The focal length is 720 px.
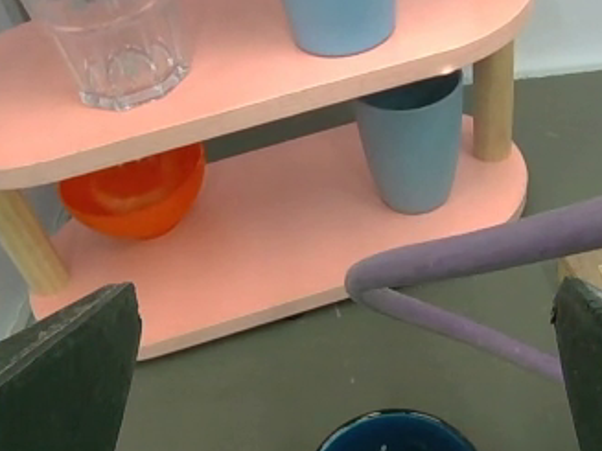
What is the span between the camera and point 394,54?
1.310ft

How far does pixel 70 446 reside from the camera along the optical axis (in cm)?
11.8

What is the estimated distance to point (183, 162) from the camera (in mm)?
561

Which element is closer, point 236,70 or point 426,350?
point 236,70

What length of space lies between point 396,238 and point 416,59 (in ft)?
0.553

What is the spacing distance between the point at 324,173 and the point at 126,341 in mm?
456

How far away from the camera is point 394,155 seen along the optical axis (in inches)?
19.43

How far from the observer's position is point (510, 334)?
0.481m

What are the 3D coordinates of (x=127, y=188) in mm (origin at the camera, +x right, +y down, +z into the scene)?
(-133, -29, 561)

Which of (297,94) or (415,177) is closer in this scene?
(297,94)

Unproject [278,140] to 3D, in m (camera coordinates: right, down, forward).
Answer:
(-0.020, -0.079, 0.671)

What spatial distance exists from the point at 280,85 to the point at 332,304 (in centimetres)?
19.1

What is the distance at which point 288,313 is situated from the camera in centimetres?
51.2

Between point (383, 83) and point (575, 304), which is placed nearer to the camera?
point (575, 304)

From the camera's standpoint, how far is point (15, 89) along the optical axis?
444 mm

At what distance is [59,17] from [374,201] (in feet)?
0.900

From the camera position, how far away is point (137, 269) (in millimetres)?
550

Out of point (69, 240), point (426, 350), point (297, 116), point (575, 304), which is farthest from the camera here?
point (297, 116)

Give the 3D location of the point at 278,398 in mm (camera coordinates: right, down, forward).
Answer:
(-14, 114, 480)

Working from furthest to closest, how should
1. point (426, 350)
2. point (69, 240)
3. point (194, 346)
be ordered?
point (69, 240)
point (194, 346)
point (426, 350)

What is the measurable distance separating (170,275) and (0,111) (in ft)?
0.564

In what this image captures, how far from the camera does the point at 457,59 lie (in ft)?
1.312

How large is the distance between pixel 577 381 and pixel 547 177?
0.479 meters
